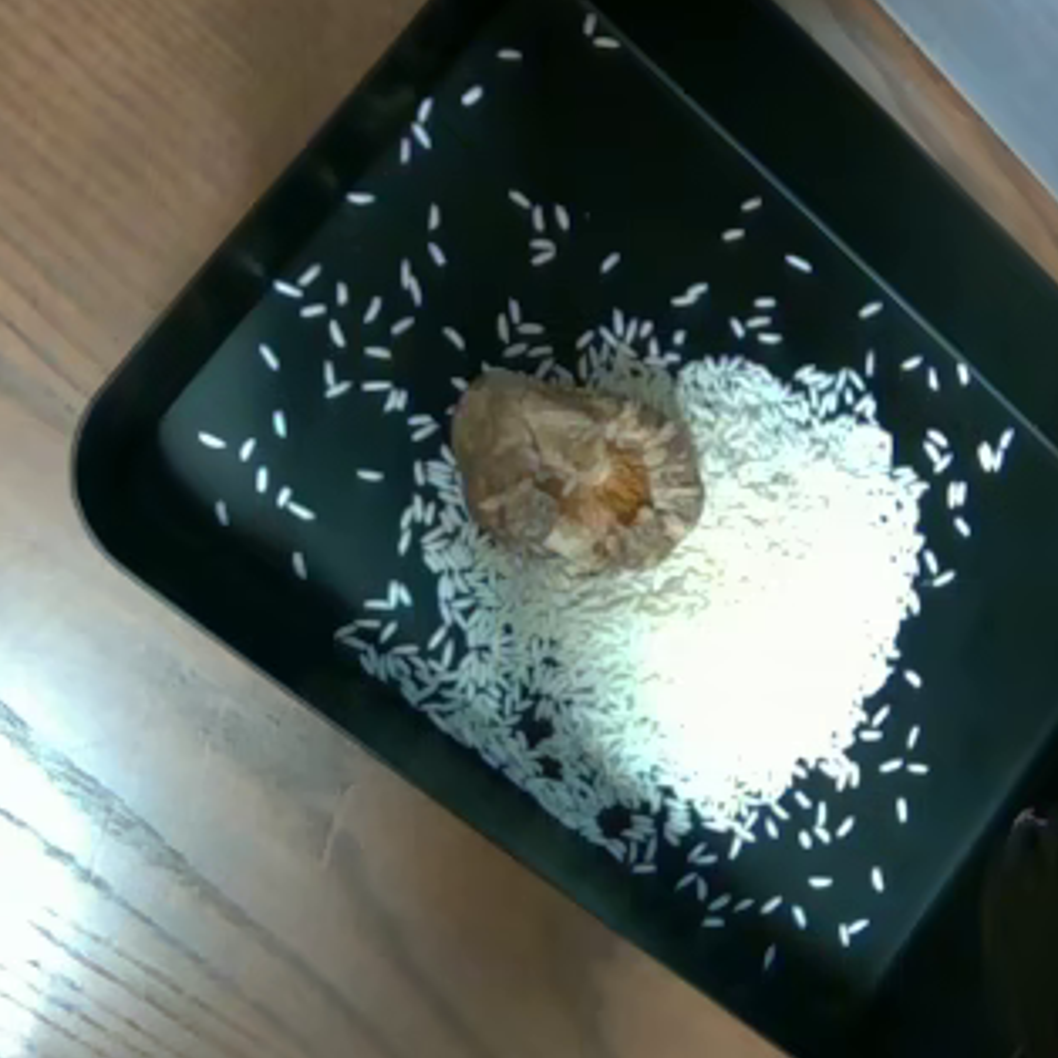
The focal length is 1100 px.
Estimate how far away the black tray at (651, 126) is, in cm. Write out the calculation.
Physical size ≈ 19.7 cm
Edge pixels: (477, 822), (970, 207)
Size in the image = √((970 − 477)² + (822 − 207)²) = 788 px
Distance = focal length × physical size / size in the image = 1100 × 19.7 / 788 = 27.5 cm
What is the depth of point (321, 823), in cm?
27.4
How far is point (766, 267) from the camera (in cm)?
29.0
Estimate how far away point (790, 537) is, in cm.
29.4
